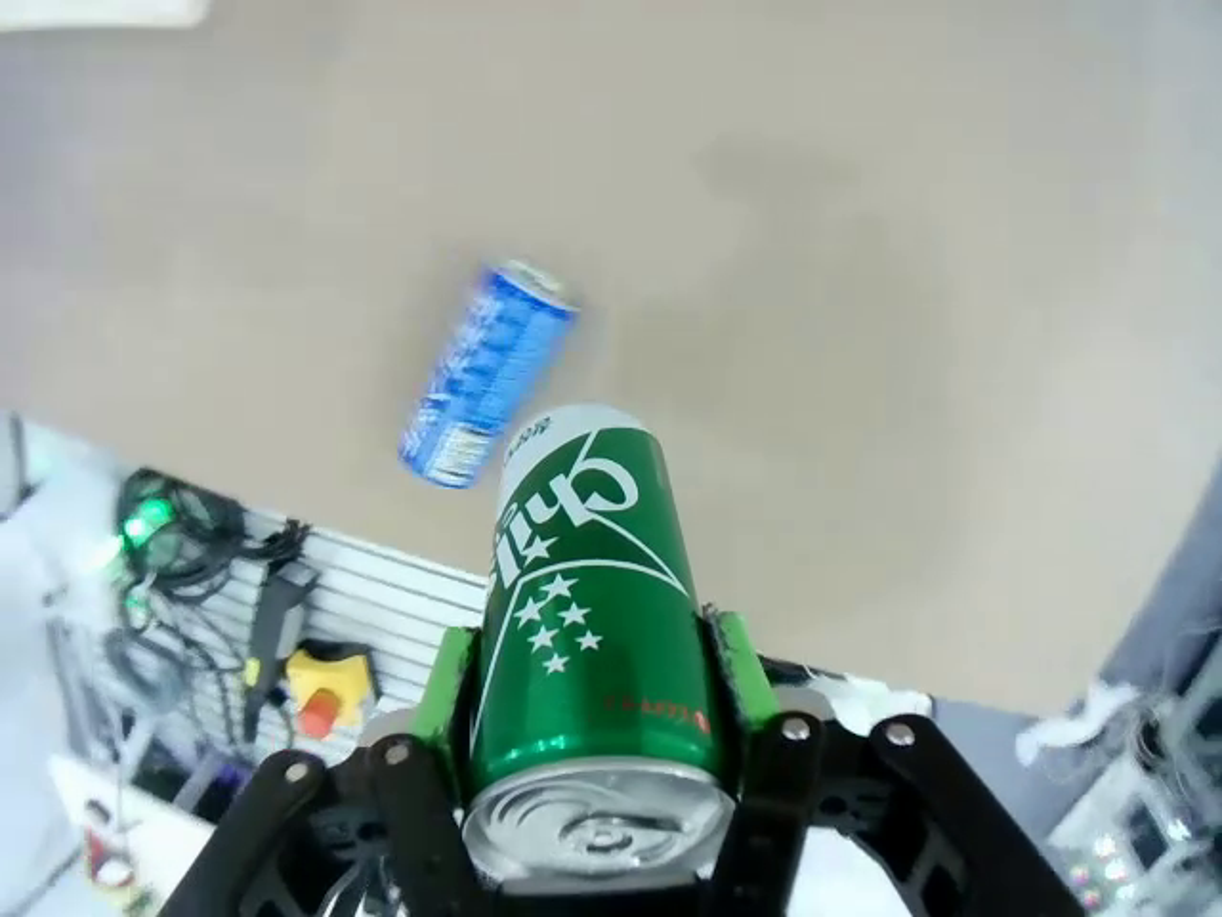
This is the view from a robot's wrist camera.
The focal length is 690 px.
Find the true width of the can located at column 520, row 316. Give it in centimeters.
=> 5.2 centimeters.
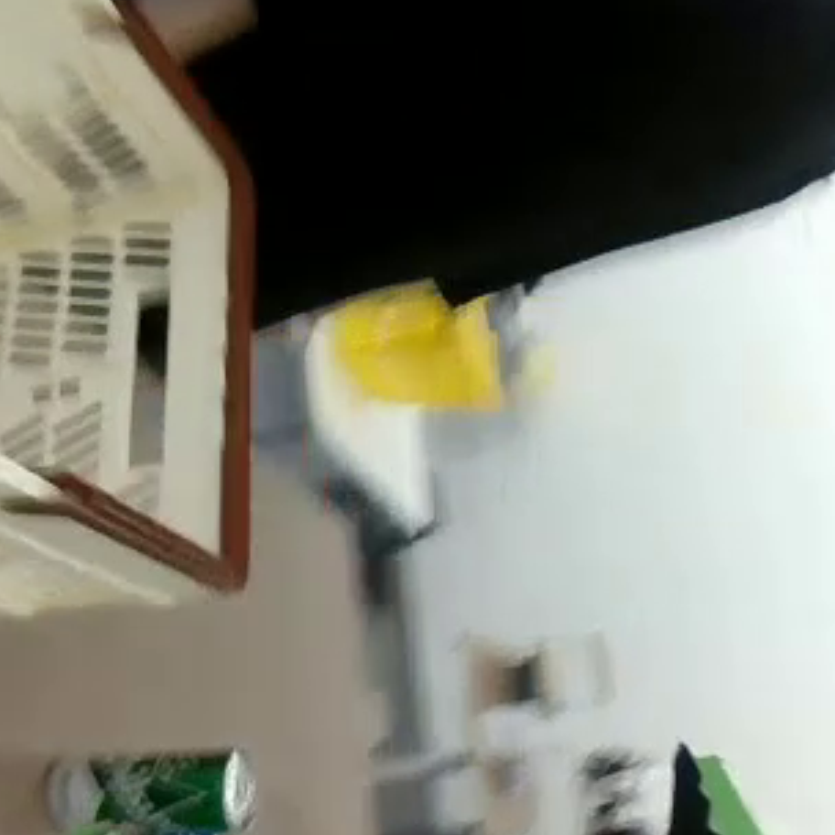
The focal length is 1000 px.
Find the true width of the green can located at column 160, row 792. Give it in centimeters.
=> 4.5 centimeters.
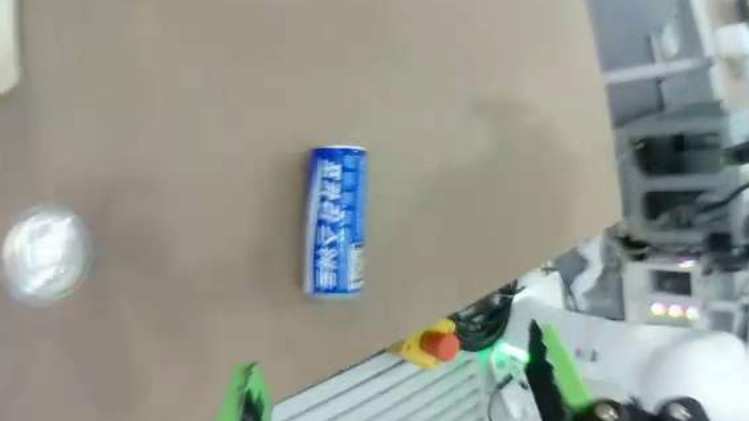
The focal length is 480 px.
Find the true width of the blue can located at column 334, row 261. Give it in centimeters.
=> 5.2 centimeters.
